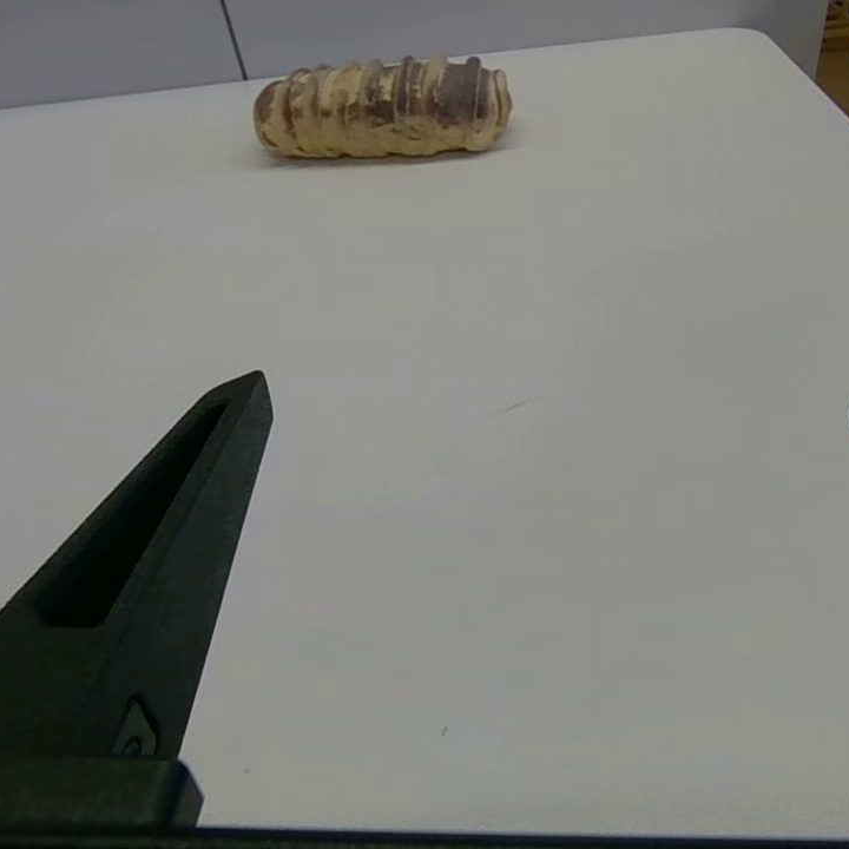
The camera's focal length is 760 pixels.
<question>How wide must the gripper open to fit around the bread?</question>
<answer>Around 0.051 m.</answer>
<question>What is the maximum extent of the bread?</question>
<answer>Around 0.157 m.</answer>
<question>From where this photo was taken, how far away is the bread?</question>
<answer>Around 0.438 m.</answer>
